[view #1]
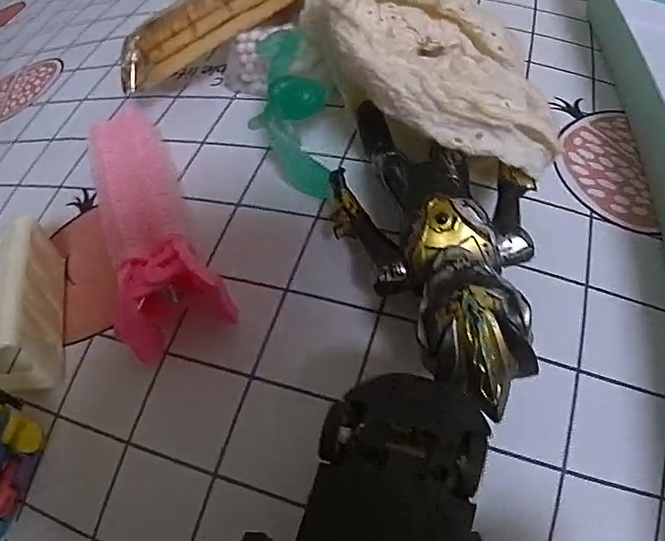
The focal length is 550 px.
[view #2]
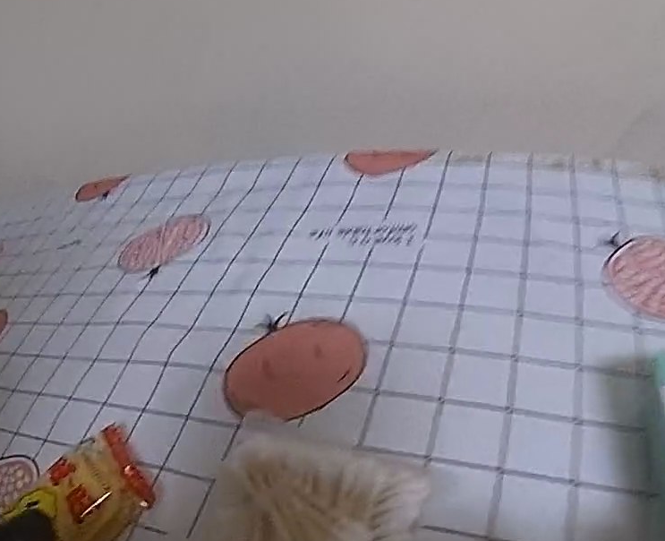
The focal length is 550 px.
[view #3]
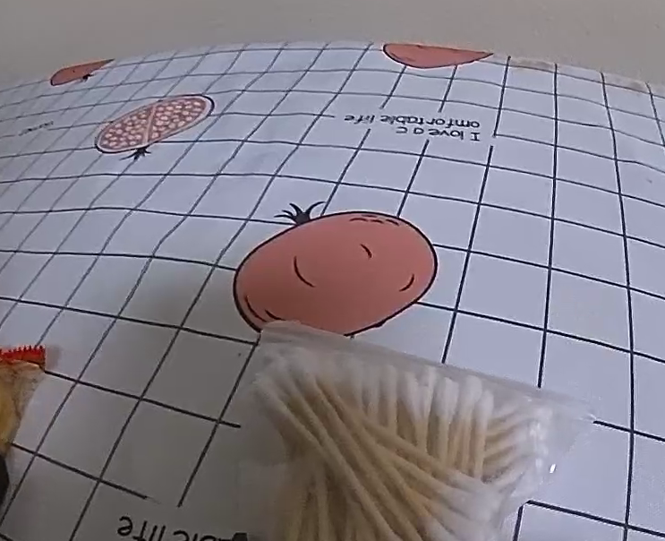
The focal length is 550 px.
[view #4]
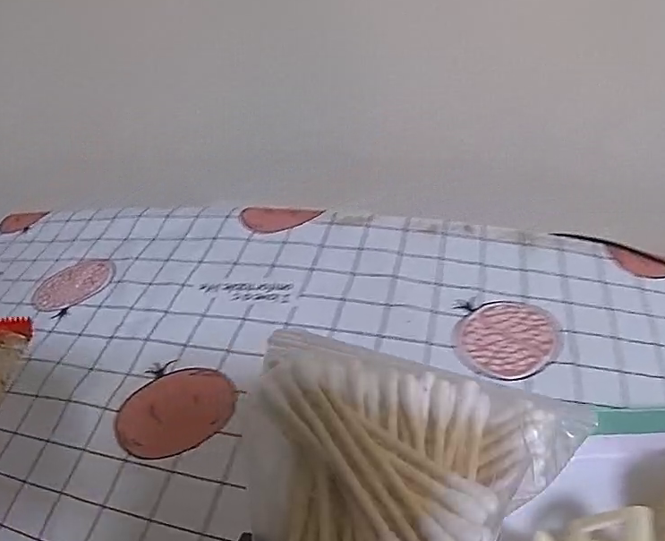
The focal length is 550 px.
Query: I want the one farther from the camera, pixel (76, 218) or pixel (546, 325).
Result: Pixel (76, 218)
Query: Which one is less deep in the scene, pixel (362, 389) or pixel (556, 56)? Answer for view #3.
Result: Pixel (362, 389)
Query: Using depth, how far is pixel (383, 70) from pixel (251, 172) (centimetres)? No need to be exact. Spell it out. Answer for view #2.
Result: Fourteen centimetres
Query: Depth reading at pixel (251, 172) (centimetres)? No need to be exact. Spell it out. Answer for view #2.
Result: Forty-four centimetres
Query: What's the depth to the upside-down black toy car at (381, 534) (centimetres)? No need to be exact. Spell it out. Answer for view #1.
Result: Nine centimetres
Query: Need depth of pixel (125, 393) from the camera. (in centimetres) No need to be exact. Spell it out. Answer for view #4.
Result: Thirty centimetres
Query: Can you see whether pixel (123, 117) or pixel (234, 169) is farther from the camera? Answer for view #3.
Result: Pixel (123, 117)
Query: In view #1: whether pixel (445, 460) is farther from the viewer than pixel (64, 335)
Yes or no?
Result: No
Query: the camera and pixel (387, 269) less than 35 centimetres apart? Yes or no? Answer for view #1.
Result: Yes
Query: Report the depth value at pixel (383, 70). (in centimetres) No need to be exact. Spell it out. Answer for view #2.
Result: Forty-four centimetres
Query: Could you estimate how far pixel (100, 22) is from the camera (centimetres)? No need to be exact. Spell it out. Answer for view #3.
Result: Forty-five centimetres
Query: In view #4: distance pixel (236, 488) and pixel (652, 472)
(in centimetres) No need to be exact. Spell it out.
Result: Twenty-one centimetres
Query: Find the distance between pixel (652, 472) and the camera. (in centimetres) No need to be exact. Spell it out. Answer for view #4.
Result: Twenty-three centimetres
